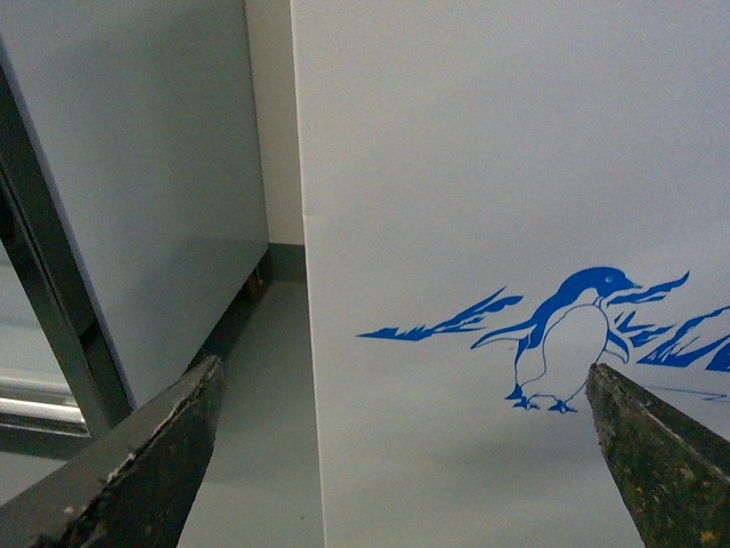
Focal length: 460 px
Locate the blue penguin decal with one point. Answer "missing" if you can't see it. 570,344
